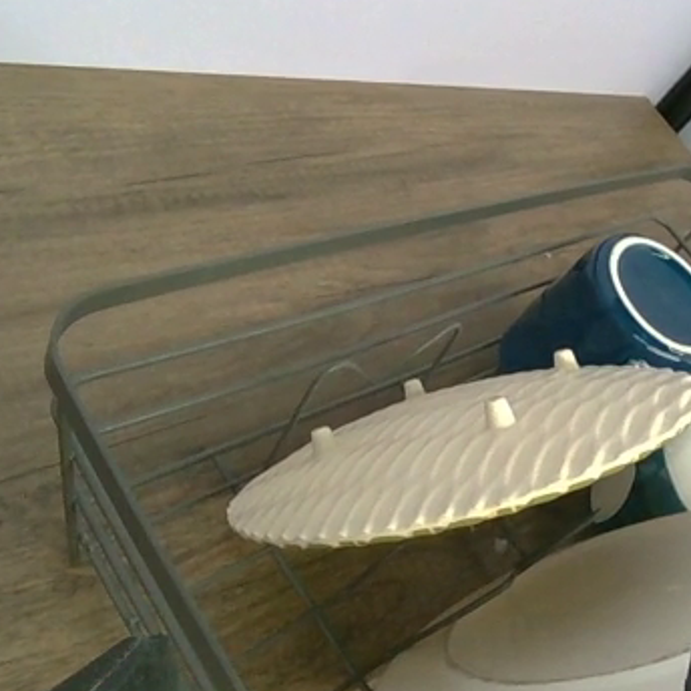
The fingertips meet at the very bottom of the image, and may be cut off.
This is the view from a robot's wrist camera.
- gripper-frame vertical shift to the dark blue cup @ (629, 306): 4 cm down
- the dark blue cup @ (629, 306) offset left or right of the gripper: 9 cm right
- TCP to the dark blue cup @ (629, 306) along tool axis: 28 cm
